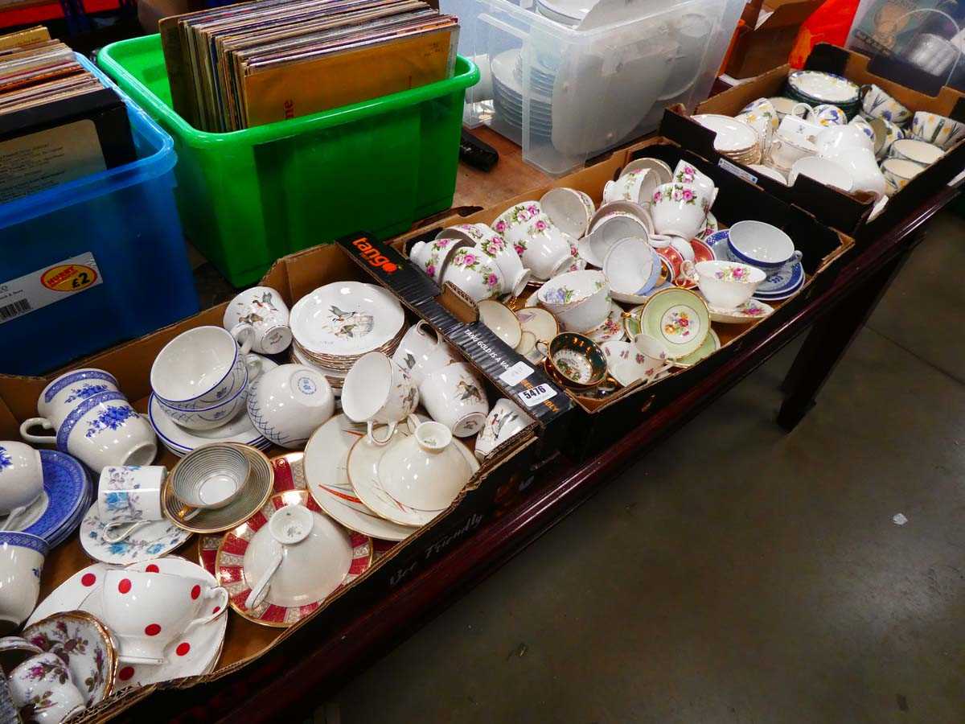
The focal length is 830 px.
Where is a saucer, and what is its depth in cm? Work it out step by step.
Position in the image: (177, 652)
Edges: (57, 587), (219, 655)
Span in the image = sqrt((219 - 57)^2 + (655 - 587)^2) = 176 px
Physical span: about 15.5 cm
Distance = focal length * physical span / span in the image = 830 * 15.5 / 176 = 73.1 cm
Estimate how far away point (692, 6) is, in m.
1.33
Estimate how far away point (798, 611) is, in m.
1.51
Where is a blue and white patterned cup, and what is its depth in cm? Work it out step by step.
Position in the image: (100, 433)
Edges: (20, 425), (156, 438)
Span in the image = sqrt((156 - 20)^2 + (438 - 425)^2) = 137 px
Physical span: about 13.4 cm
Distance = focal length * physical span / span in the image = 830 * 13.4 / 137 = 81.2 cm
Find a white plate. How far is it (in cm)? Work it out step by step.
Position in the image: (338, 483)
Edges: (317, 429), (372, 536)
Span in the image = sqrt((372 - 317)^2 + (536 - 429)^2) = 120 px
Physical span: about 12.1 cm
Distance = focal length * physical span / span in the image = 830 * 12.1 / 120 = 83.7 cm
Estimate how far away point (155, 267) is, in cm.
95.1
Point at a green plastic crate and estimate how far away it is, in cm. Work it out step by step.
Position in the image: (303, 165)
Edges: (178, 162), (453, 170)
Span in the image = sqrt((453 - 178)^2 + (170 - 162)^2) = 275 px
Physical span: about 35.0 cm
Distance = focal length * physical span / span in the image = 830 * 35.0 / 275 = 105.6 cm
